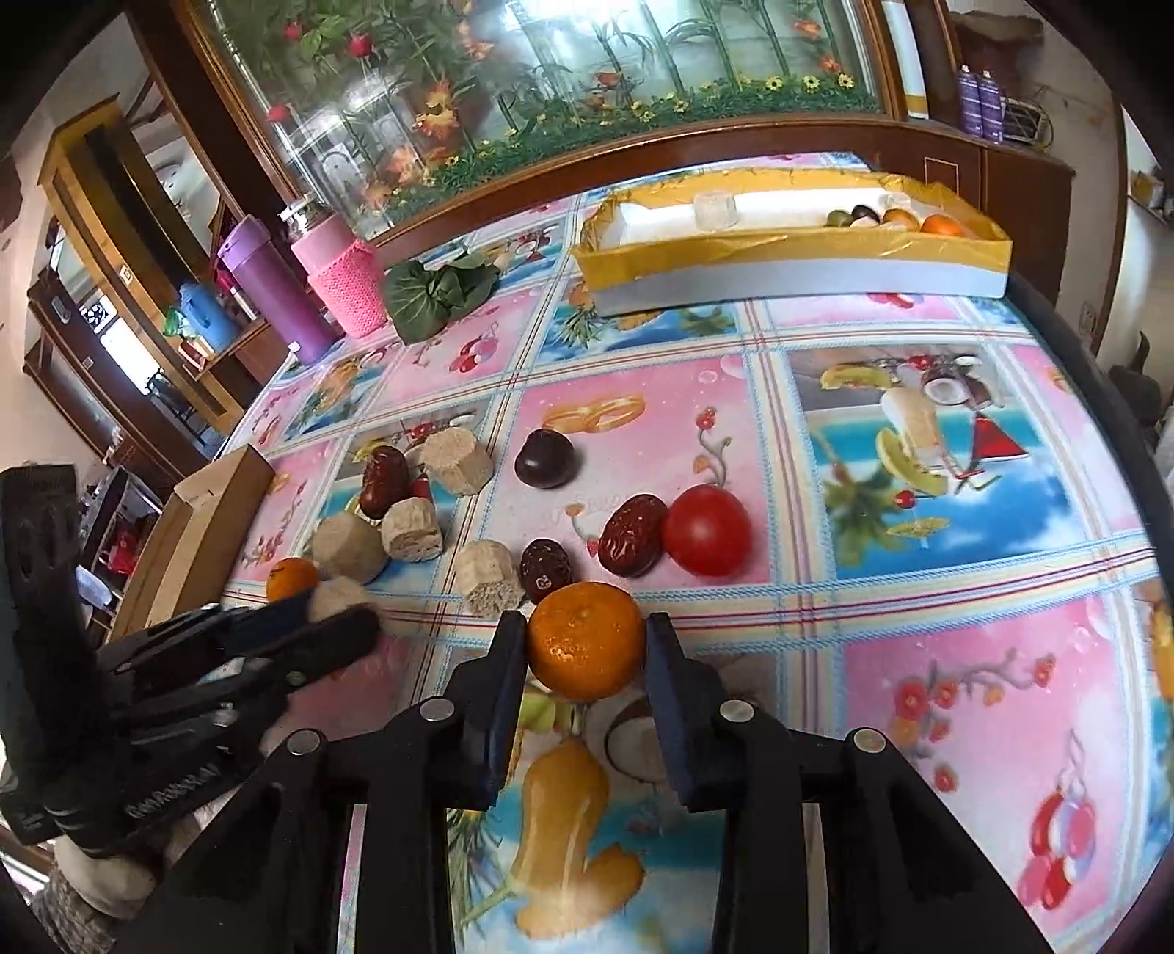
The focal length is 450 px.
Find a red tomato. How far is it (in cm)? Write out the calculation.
Pixel: (706, 538)
Endpoints: (706, 484), (706, 576)
Size in the image = 576 - 484 = 92 px
Actual size ≈ 3.0 cm
Distance from the camera = focal length * actual size / size in the image = 450 * 3.0 / 92 = 14.7 cm
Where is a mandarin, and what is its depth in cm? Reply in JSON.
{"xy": [585, 634], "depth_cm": 10.8}
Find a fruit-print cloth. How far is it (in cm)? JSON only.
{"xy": [947, 581], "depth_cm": 11.6}
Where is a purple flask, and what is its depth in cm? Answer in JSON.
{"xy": [250, 256], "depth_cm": 37.1}
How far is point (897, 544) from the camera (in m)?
0.13
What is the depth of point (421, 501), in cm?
20.0
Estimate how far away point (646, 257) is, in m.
0.23
